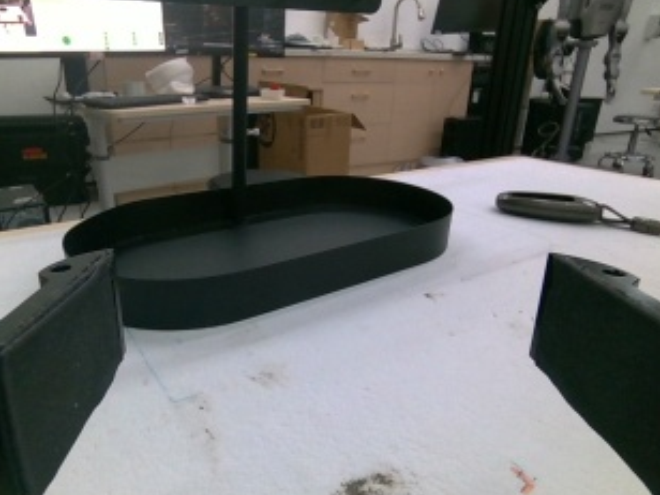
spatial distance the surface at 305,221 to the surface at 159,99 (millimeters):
1373
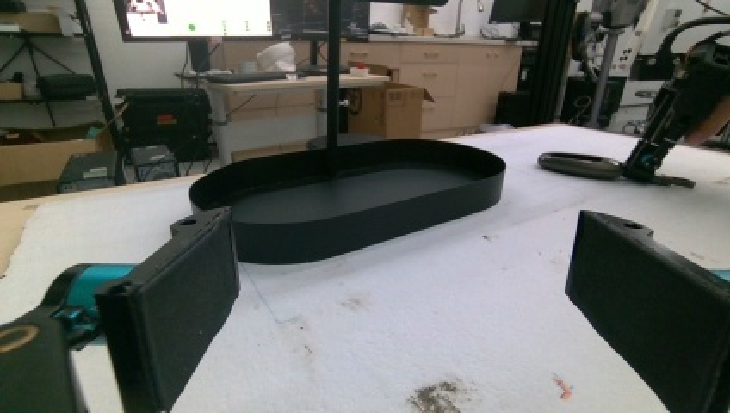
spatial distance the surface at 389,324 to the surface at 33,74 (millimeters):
3289
